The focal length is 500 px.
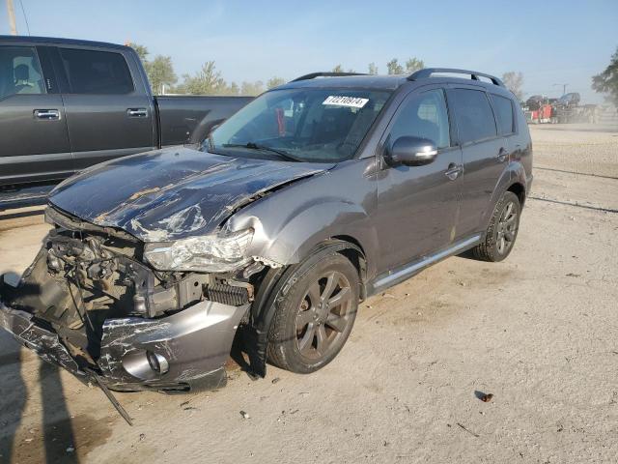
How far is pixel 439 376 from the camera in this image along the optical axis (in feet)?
10.5

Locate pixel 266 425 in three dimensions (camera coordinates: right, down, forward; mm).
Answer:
(-232, 1047, 2717)

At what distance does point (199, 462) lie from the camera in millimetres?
2438

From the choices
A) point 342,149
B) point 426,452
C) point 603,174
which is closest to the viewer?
point 426,452

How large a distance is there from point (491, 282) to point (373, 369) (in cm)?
211

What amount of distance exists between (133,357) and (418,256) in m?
2.33

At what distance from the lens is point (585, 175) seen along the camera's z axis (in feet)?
37.6

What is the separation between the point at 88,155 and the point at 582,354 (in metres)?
5.52

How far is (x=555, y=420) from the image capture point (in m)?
2.79

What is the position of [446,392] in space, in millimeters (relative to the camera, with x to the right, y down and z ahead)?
(829, 969, 3027)

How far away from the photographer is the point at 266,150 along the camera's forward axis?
3643 mm

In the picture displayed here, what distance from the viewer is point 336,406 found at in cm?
288

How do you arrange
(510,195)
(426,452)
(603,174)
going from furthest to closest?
(603,174), (510,195), (426,452)

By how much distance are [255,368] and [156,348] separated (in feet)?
2.08

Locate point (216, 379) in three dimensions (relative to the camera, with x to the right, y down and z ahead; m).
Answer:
(-0.49, 0.79, 2.68)

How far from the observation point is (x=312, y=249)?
2984 millimetres

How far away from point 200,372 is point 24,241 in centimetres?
408

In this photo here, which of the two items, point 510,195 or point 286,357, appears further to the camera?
point 510,195

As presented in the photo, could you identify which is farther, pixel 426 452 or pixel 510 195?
pixel 510 195

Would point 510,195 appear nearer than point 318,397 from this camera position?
No

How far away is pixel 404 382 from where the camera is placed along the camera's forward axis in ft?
10.3

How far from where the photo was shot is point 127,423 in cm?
270

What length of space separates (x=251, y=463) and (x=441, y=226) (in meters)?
2.48
